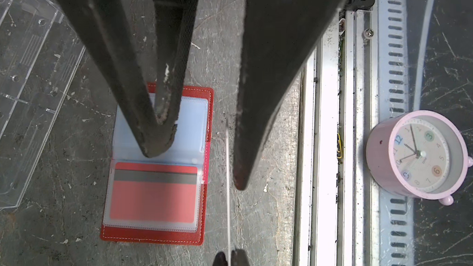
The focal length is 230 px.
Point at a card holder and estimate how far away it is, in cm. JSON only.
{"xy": [152, 238], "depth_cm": 23.4}
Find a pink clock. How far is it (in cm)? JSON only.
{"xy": [418, 156], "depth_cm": 23.7}
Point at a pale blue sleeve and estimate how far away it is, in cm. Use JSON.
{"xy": [196, 125], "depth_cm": 25.1}
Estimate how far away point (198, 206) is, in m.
0.239
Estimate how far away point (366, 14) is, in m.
0.287
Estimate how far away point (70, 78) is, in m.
0.259
